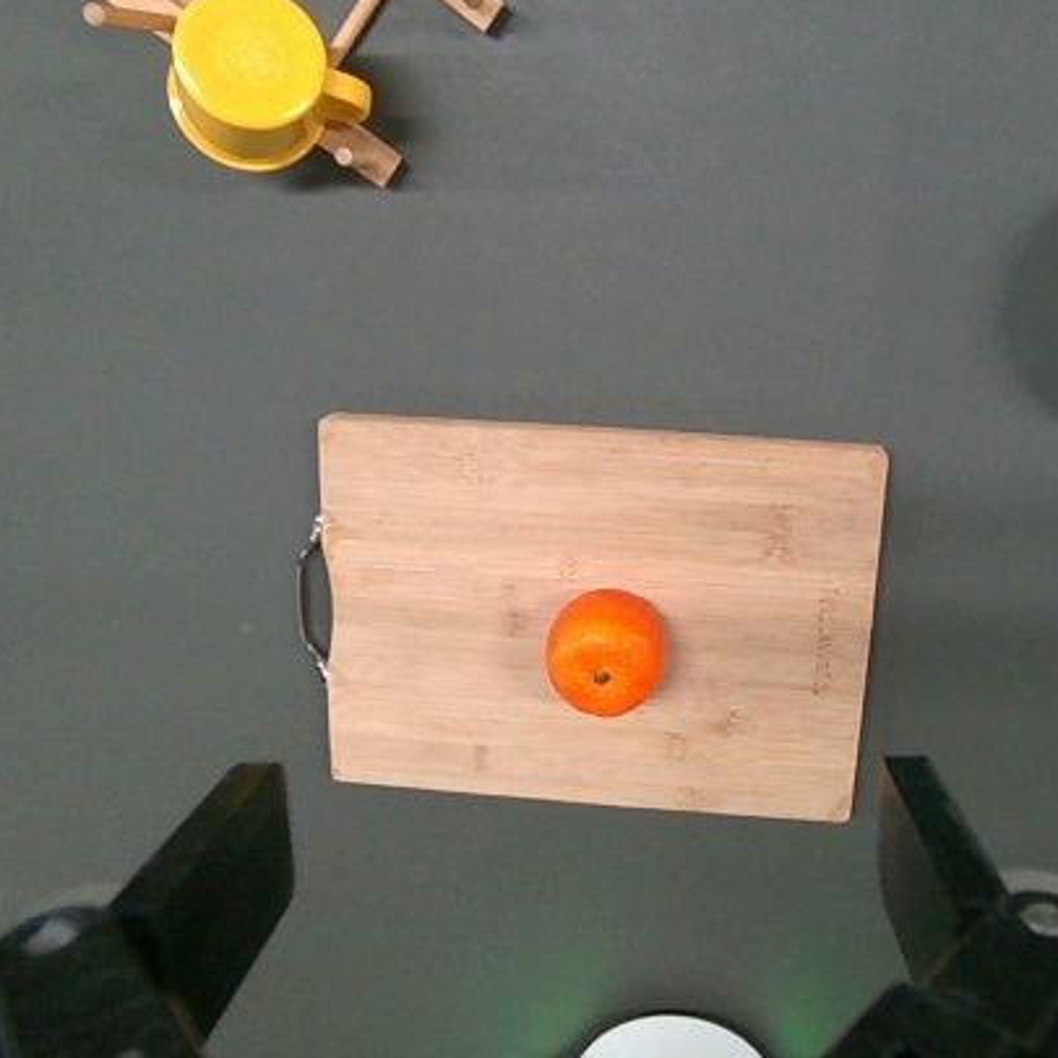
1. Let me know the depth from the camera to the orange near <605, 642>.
54.9 cm
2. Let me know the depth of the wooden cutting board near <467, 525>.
59.6 cm
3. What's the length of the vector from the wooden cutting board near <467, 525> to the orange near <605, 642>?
11.3 cm
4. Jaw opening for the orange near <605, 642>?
6.6 cm
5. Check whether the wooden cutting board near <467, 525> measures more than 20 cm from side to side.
Yes
